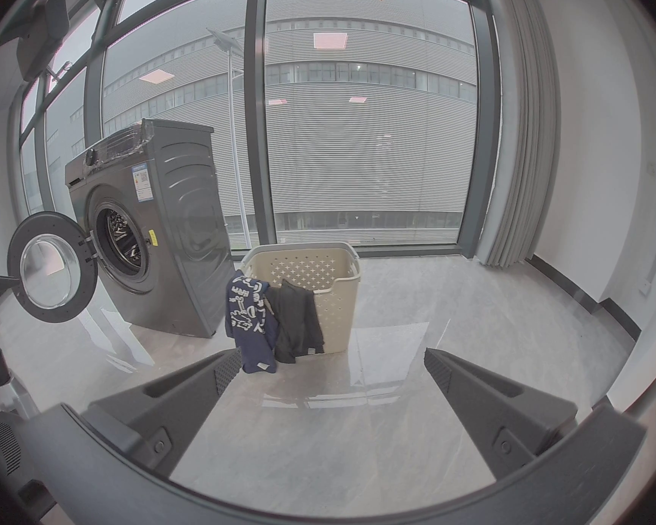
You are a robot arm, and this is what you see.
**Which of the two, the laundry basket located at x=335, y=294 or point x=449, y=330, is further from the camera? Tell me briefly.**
Point x=449, y=330 is the more distant one.

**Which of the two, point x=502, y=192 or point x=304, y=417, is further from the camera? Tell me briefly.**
Point x=502, y=192 is the more distant one.

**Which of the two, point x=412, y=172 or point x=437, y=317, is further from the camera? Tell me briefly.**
Point x=412, y=172 is the more distant one.

